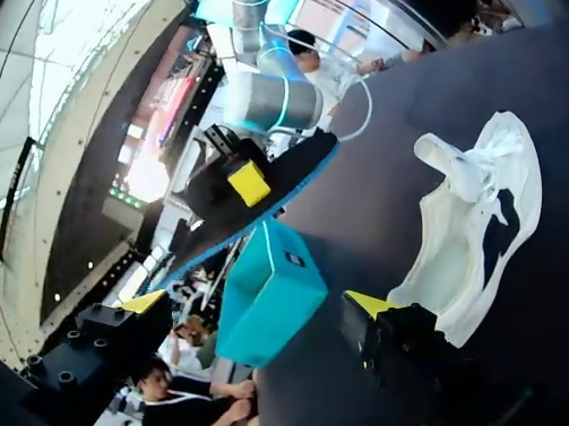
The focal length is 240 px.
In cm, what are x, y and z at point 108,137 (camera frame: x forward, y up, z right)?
(454.8, 188.3, -434.2)

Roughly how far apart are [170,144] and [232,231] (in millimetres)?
6676

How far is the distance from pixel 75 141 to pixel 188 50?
3838 millimetres

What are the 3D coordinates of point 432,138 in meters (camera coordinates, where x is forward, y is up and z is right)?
(0.166, 0.060, 0.126)

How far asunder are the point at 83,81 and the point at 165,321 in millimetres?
5825

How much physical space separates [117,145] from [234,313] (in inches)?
251.64

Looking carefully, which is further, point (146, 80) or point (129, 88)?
point (146, 80)

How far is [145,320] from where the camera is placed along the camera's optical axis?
0.076 meters

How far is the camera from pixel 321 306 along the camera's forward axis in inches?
19.52

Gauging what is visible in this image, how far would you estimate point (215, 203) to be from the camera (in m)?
0.286

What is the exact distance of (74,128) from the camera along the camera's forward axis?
3460 mm

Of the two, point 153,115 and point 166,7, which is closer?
point 166,7

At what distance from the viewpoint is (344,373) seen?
1.072 ft

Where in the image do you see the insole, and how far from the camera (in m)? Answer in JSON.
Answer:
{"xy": [299, 170], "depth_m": 0.182}

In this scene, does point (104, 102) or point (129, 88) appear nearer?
point (104, 102)

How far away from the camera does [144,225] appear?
20.760 ft

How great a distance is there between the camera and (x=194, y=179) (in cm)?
27.5

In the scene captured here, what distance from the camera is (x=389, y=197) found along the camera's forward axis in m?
0.456
